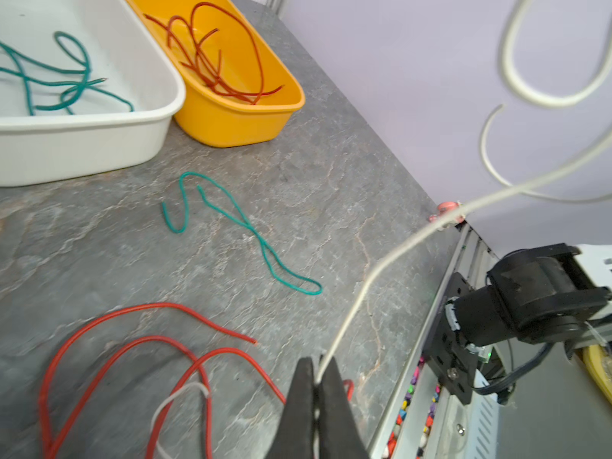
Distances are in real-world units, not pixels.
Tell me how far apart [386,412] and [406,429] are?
25mm

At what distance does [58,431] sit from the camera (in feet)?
0.442

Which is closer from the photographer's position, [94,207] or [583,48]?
[94,207]

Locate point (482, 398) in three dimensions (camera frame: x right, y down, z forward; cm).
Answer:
(21.5, 19.3, 31.3)

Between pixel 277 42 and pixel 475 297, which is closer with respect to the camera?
pixel 475 297

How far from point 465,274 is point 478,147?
9.60 inches

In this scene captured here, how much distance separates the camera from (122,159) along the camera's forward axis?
0.681ft

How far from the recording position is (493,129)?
496mm

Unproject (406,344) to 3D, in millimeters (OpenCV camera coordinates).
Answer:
(114, 121, 293)

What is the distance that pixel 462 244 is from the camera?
524mm

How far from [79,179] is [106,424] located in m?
0.161

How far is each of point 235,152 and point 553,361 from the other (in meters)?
0.633

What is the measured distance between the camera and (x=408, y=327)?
1.014ft

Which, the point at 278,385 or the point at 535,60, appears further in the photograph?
the point at 535,60

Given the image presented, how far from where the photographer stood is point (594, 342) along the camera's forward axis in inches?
19.73

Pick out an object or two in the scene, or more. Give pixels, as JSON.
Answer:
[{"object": "white cable", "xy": [373, 274]}, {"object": "green cable", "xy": [250, 228]}]

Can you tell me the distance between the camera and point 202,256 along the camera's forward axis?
221 millimetres

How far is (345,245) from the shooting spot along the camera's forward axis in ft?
1.076
